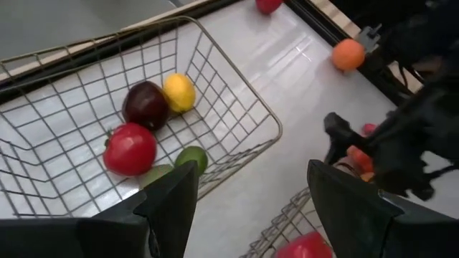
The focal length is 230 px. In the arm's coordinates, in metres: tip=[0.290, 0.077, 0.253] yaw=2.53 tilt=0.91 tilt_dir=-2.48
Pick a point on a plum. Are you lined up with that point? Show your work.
Plum: at (145, 104)
Spot straight below the gripper: (173, 229)
Error right in the picture ≈ -0.066 m
Error up in the picture ≈ 0.152 m
Picture right, in the arm's axes = (cos(yaw), sin(yaw)) = (cos(2.53), sin(2.53)) = (-0.819, 0.574)
Picture up, in the arm's axes = (-sin(yaw), cos(yaw)) = (-0.574, -0.819)
Move = error right * picture right + error up * picture up = -0.066 * (-0.819, 0.574) + 0.152 * (-0.574, -0.819) = (-0.033, -0.162) m
Target = tip + move = (0.290, 0.077) + (-0.033, -0.162) = (0.257, -0.085) m
Distance to move = sqrt((-0.033)^2 + (-0.162)^2) = 0.165 m
Lined up (within 0.02 m)? 0.165 >= 0.02, so no
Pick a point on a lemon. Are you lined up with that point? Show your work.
Lemon: at (179, 92)
Spot straight below the gripper: (173, 229)
Error right in the picture ≈ -0.021 m (as if seen from straight overhead; perspective puts the point's pixel right of the landing spot)
Error up in the picture ≈ 0.194 m
Picture right, in the arm's axes = (cos(yaw), sin(yaw)) = (cos(2.53), sin(2.53)) = (-0.819, 0.574)
Picture up, in the arm's axes = (-sin(yaw), cos(yaw)) = (-0.574, -0.819)
Move = error right * picture right + error up * picture up = -0.021 * (-0.819, 0.574) + 0.194 * (-0.574, -0.819) = (-0.094, -0.171) m
Target = tip + move = (0.290, 0.077) + (-0.094, -0.171) = (0.196, -0.094) m
Distance to move = sqrt((-0.094)^2 + (-0.171)^2) = 0.195 m
Lined up (within 0.02 m)? 0.195 >= 0.02, so no
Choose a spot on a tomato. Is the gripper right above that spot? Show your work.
Tomato: at (130, 148)
Spot straight below the gripper: (173, 229)
Error right in the picture ≈ -0.072 m
Error up in the picture ≈ 0.083 m
Picture right, in the arm's axes = (cos(yaw), sin(yaw)) = (cos(2.53), sin(2.53)) = (-0.819, 0.574)
Picture up, in the arm's axes = (-sin(yaw), cos(yaw)) = (-0.574, -0.819)
Move = error right * picture right + error up * picture up = -0.072 * (-0.819, 0.574) + 0.083 * (-0.574, -0.819) = (0.011, -0.109) m
Target = tip + move = (0.290, 0.077) + (0.011, -0.109) = (0.301, -0.032) m
Distance to move = sqrt(0.011^2 + (-0.109)^2) = 0.110 m
Lined up (within 0.02 m)? 0.110 >= 0.02, so no
